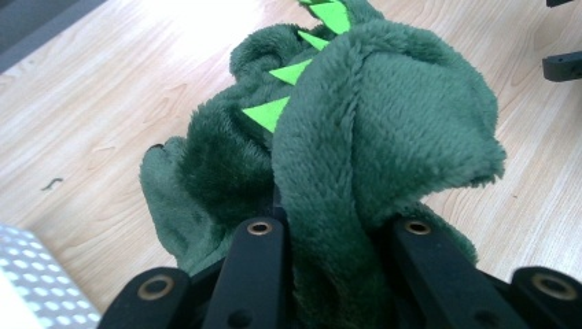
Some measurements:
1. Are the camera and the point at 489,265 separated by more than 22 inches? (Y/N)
N
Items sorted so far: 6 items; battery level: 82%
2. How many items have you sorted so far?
I have sorted 6 items so far.
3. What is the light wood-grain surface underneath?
The fuzzy green item with spikes.
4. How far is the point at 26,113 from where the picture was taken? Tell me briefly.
12.6 inches from the camera.
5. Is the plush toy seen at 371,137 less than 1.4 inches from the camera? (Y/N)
N
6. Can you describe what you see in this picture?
I see my black gripper fingers at a fuzzy dark green item with bright green spikes, above a light wood-grain surface, with a white perforated object at the lower left.
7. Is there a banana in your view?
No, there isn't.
